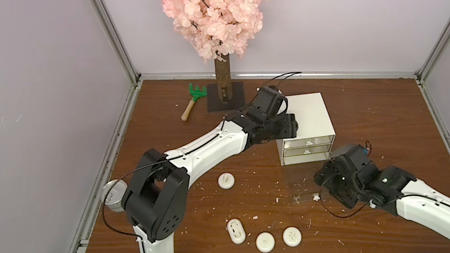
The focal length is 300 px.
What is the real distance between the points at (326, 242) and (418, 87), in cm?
74.3
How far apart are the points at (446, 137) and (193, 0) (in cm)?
98.8
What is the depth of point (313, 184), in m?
0.939
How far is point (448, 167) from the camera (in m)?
0.981
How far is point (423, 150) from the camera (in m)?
1.065
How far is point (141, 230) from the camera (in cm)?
52.9
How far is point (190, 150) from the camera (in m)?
0.544
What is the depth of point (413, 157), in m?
0.993
